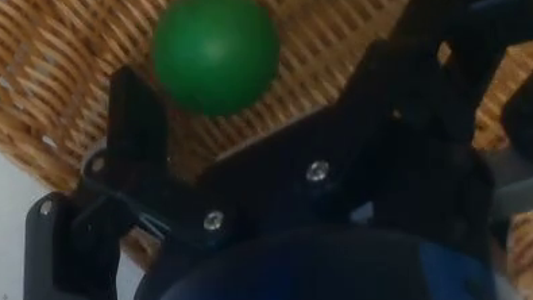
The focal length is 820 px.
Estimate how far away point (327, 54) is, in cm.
31.0
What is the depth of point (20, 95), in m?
0.284
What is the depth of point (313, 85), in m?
0.316
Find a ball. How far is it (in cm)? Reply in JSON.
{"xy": [215, 47], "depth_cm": 27.1}
